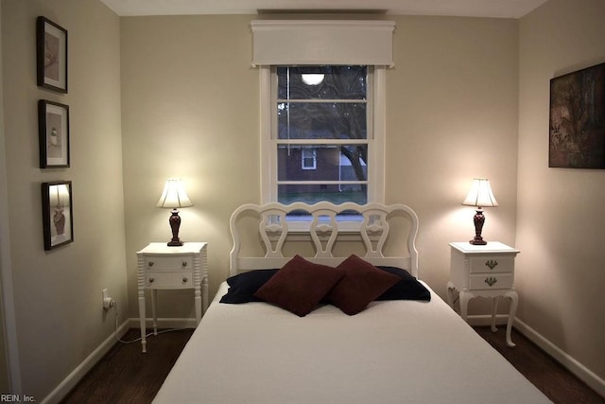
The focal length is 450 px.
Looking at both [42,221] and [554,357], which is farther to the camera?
[554,357]

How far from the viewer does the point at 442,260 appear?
3566 mm

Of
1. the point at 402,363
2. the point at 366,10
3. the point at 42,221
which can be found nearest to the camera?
the point at 402,363

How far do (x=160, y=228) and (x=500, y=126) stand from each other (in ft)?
9.09

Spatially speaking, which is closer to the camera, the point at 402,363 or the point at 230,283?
the point at 402,363

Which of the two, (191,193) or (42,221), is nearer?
(42,221)

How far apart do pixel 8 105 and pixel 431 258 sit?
295 centimetres

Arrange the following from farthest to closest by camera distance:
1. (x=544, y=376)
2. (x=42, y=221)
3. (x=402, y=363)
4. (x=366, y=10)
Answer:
(x=366, y=10), (x=544, y=376), (x=42, y=221), (x=402, y=363)

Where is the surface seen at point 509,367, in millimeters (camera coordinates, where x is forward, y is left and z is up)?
(1977, -909, -725)

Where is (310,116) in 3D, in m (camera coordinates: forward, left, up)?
(3.54, -0.06, 0.67)

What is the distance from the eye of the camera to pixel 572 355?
290cm

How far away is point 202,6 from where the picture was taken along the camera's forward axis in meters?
3.22

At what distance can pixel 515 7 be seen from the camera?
3.23 metres

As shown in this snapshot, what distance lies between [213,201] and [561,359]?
2.68m

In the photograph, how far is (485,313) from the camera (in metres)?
3.64

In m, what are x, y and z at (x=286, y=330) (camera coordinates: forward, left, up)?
(2.40, 0.08, -0.68)

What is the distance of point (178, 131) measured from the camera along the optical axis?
3.47 metres

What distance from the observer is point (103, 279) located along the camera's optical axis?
10.3ft

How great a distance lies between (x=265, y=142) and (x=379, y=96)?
941 mm

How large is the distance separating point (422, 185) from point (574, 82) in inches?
47.4

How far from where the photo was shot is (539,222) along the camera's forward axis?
129 inches

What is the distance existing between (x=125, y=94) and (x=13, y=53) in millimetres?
1255

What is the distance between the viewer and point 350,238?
349 centimetres
